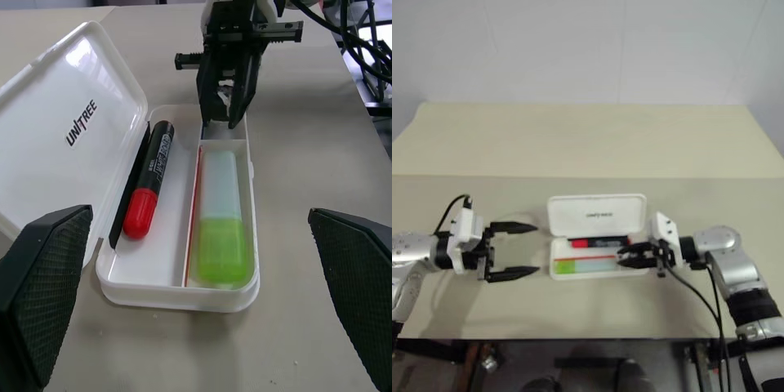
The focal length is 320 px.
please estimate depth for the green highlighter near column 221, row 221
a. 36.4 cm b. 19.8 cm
b
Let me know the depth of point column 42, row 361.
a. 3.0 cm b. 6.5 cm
b
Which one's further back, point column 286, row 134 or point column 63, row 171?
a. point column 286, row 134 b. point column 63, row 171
a
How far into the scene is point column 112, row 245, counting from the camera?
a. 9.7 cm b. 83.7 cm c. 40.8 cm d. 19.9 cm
d
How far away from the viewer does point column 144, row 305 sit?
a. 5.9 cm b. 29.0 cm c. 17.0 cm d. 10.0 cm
c
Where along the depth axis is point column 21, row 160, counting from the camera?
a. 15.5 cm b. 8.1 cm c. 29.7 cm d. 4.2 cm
a
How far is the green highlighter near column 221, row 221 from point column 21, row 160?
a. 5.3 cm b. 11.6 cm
b
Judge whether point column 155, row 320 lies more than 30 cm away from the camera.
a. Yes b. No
b
